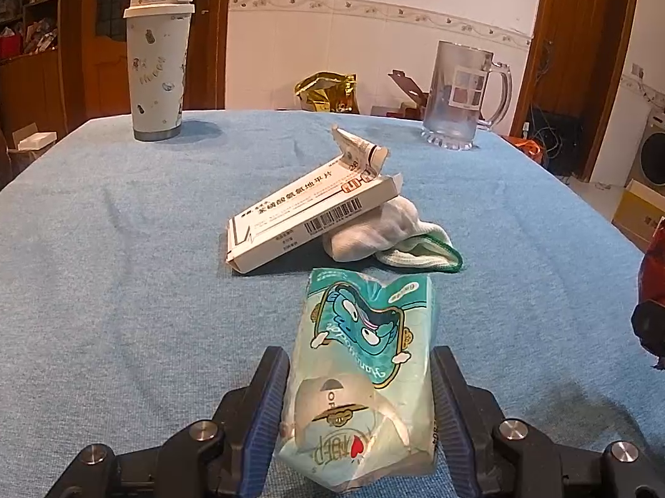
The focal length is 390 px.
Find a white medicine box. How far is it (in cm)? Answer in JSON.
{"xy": [312, 219], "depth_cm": 23.0}
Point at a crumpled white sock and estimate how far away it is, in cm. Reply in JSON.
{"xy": [393, 235], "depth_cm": 25.2}
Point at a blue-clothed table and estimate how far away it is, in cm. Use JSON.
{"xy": [50, 291], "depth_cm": 18.7}
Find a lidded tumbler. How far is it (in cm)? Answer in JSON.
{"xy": [157, 67], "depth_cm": 36.3}
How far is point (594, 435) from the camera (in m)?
0.16
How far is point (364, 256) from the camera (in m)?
0.25
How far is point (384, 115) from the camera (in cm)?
211.6
